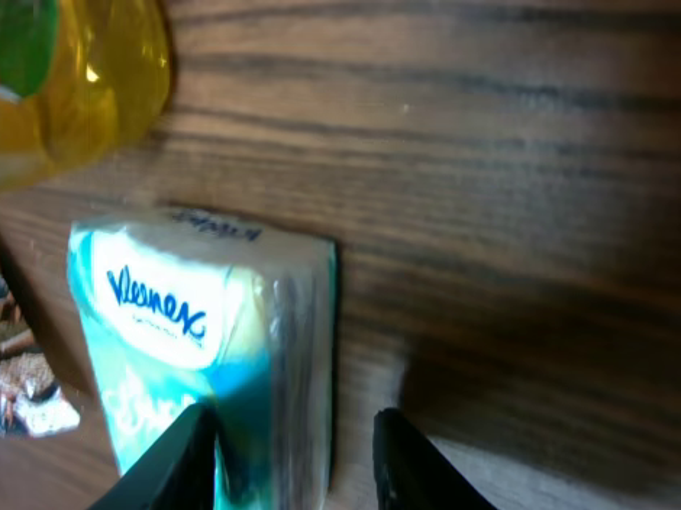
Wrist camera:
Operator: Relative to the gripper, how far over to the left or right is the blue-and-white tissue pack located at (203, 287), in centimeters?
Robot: 1.8 cm left
